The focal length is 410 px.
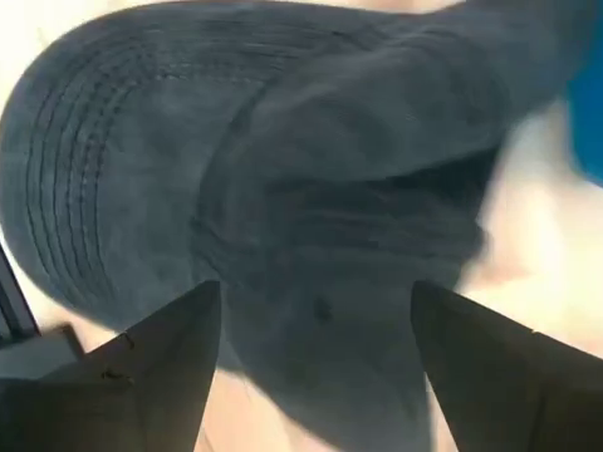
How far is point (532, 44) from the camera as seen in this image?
124mm

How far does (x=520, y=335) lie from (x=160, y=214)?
125 mm

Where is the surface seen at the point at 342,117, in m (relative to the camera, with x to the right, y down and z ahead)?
(0.013, -0.035, 0.131)

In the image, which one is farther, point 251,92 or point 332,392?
point 332,392

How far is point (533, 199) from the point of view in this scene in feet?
0.58

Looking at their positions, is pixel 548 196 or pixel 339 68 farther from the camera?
pixel 548 196

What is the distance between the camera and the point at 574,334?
0.647 feet

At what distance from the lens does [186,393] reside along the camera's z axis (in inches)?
2.98

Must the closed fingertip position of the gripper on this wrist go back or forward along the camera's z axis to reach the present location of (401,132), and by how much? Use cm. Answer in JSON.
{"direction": "forward", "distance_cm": 2.2}

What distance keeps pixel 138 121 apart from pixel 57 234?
0.200 feet

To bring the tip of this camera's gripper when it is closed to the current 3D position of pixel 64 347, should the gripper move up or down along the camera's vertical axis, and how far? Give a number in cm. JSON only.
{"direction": "down", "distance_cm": 4.1}

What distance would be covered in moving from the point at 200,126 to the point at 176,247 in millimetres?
48

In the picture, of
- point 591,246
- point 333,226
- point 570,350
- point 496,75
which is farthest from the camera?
point 591,246

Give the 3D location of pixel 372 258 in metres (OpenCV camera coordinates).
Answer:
(0.027, 0.012, 0.158)

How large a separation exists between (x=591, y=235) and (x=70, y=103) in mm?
219

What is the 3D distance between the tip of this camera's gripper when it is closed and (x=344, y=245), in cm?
4.8

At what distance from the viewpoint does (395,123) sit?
13.1 cm

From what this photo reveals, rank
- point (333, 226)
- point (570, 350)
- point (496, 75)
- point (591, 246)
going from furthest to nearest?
point (591, 246) > point (333, 226) > point (496, 75) > point (570, 350)

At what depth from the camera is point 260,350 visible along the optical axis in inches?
6.67

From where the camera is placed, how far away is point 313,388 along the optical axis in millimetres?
173

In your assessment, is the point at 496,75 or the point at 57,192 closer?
the point at 496,75

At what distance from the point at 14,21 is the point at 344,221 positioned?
0.514 feet

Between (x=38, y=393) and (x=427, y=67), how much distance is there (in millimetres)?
126

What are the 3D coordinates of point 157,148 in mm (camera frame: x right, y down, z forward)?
(-53, -28, 147)

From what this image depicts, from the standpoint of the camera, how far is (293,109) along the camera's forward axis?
0.439 ft

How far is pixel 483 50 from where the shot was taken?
123 mm

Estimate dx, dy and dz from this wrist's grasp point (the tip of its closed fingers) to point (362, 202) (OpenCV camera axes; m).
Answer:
(0.016, -0.028, 0.038)
